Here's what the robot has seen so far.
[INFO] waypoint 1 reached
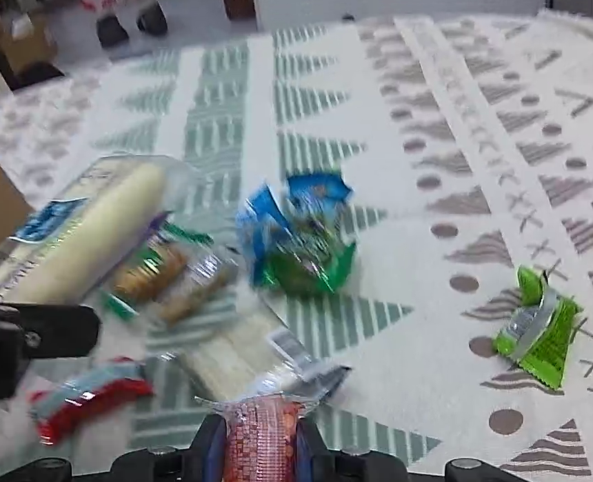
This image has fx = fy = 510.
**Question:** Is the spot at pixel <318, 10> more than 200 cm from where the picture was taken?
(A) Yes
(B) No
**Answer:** B

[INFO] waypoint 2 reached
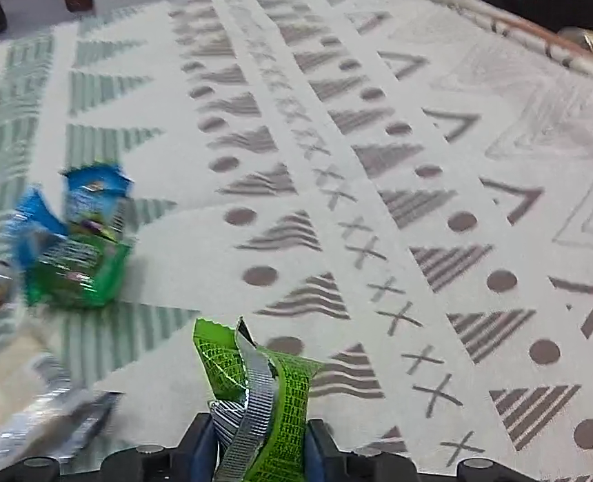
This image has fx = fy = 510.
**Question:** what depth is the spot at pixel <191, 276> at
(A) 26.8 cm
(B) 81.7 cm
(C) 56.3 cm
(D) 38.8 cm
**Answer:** A

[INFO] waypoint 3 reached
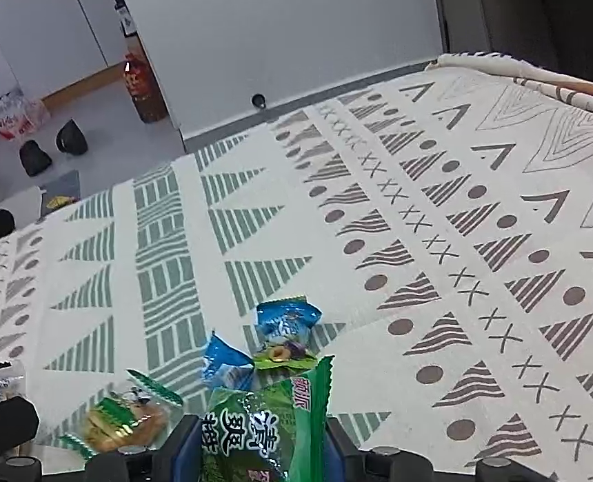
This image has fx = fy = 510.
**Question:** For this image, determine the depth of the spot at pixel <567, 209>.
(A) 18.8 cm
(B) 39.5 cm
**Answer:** B

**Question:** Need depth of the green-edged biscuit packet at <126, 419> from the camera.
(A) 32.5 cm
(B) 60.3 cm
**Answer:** A

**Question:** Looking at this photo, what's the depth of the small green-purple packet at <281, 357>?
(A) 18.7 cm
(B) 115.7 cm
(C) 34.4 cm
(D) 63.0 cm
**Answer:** C

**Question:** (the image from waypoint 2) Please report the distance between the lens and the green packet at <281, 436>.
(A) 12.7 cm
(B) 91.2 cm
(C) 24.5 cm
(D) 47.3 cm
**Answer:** A

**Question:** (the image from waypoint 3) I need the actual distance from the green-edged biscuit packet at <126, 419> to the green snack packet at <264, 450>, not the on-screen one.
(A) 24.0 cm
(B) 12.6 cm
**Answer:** A

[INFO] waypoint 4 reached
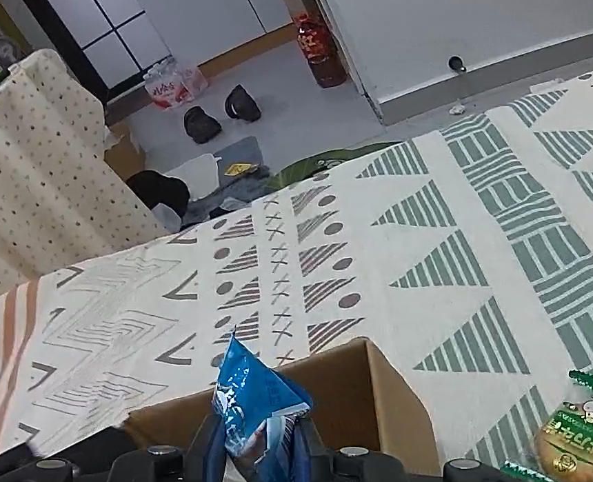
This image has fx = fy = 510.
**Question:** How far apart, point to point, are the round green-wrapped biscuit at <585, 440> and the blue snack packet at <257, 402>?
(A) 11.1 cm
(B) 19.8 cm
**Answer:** B

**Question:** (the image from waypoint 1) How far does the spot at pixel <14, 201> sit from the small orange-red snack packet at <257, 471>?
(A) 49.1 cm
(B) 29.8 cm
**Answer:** B

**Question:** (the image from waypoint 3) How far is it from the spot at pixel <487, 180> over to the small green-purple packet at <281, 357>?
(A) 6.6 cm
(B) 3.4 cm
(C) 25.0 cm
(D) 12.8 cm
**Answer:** C

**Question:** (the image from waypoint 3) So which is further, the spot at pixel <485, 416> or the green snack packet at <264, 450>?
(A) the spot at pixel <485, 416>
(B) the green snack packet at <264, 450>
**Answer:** A

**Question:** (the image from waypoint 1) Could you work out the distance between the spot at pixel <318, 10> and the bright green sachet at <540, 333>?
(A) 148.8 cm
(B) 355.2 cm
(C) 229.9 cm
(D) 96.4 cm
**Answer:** A

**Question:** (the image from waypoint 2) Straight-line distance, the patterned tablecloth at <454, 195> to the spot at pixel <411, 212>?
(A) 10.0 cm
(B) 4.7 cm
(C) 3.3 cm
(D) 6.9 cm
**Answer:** C

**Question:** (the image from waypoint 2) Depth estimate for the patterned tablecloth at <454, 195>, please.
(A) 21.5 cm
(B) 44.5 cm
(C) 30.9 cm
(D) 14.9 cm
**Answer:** C

